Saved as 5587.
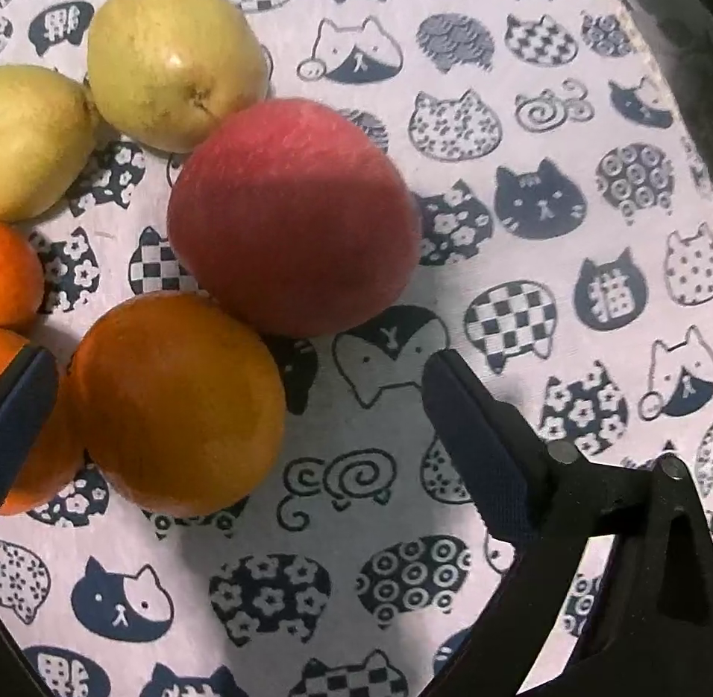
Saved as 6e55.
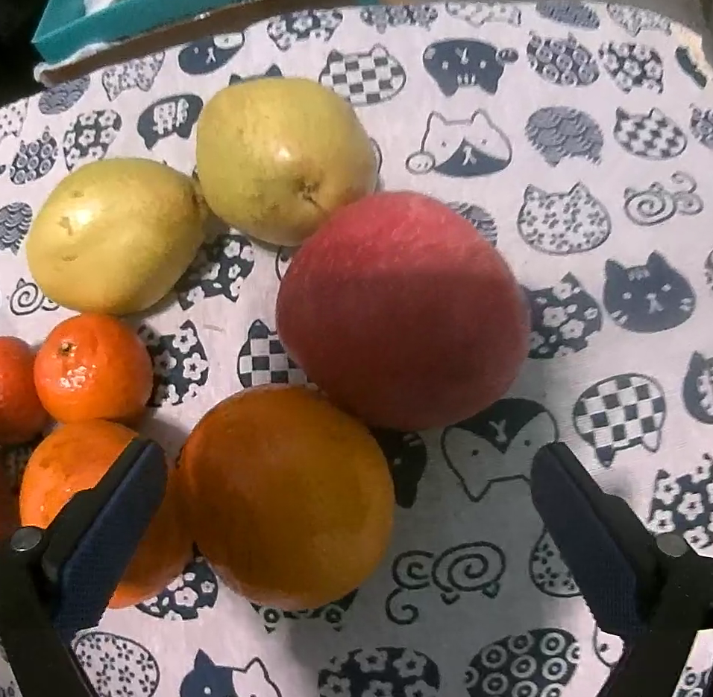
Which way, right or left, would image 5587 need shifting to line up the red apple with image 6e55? Right
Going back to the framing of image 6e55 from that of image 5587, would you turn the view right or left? Left
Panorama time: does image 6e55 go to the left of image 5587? Yes
